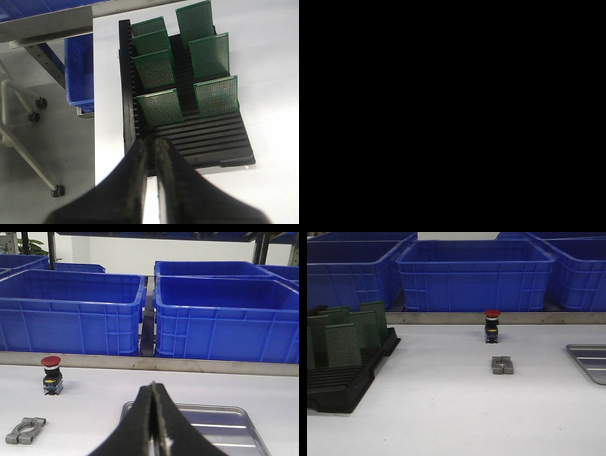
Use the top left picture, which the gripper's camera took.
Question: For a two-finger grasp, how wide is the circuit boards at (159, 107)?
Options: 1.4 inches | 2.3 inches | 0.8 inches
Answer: 2.3 inches

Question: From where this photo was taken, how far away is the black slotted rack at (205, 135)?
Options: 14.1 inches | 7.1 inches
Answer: 14.1 inches

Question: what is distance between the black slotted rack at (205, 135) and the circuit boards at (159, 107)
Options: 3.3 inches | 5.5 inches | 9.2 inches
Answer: 3.3 inches

